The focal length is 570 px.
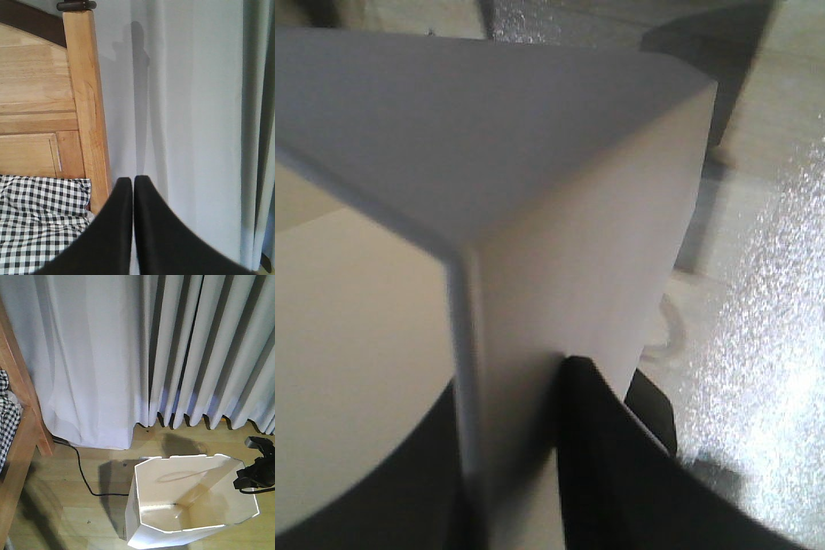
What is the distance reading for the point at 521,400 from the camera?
0.10 m

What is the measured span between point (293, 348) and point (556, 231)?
0.25 m

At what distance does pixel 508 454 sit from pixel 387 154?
0.05 metres

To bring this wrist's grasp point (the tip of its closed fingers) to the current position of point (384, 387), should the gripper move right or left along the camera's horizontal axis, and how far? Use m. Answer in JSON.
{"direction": "left", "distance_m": 0.079}

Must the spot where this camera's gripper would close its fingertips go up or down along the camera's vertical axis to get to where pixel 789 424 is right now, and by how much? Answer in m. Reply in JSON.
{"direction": "down", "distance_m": 0.136}

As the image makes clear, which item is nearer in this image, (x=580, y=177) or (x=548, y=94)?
(x=580, y=177)

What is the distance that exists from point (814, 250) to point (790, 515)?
1.164 feet

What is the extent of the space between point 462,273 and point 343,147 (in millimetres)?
36

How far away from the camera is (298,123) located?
0.09 m

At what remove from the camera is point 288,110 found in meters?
0.09

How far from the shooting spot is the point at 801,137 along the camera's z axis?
0.57m

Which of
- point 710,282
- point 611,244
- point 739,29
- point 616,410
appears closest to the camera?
point 616,410

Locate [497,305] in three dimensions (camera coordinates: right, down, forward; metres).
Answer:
(-0.007, 0.004, 0.079)

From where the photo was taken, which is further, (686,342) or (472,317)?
(686,342)

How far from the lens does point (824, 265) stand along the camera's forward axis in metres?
0.60

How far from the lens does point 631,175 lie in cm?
13.3

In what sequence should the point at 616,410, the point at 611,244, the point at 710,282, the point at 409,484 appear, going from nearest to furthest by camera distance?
the point at 409,484, the point at 616,410, the point at 611,244, the point at 710,282

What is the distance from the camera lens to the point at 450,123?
11.0 centimetres

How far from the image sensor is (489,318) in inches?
3.07

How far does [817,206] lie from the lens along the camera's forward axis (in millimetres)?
563

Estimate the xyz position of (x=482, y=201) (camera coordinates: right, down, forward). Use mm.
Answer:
(-10, -11, 81)

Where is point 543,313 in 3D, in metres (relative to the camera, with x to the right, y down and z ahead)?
(-0.001, 0.007, 0.098)

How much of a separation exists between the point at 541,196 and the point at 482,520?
2.10 inches

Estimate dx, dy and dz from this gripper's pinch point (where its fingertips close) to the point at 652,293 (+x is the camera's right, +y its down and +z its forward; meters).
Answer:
(0.050, -0.018, 0.128)

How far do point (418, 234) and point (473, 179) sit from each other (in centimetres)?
2.0

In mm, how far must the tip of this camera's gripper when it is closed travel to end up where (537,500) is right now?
22

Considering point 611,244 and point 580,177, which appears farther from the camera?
point 611,244
